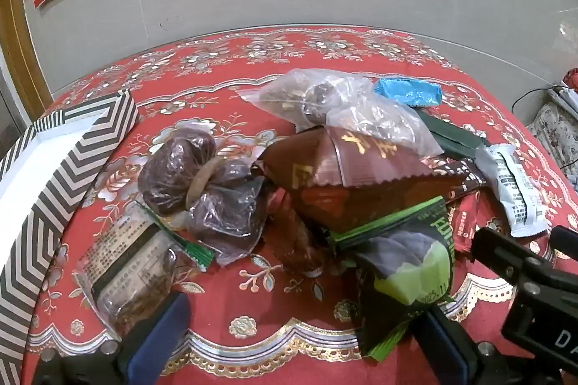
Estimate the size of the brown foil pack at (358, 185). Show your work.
Real size ~ 6.5 cm
Edges: (260, 156), (418, 203)
Size in the image = sqrt((418 - 260)**2 + (203 - 156)**2) = 165 px
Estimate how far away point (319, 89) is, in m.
0.134
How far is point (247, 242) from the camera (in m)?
0.116
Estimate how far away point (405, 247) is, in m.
0.083
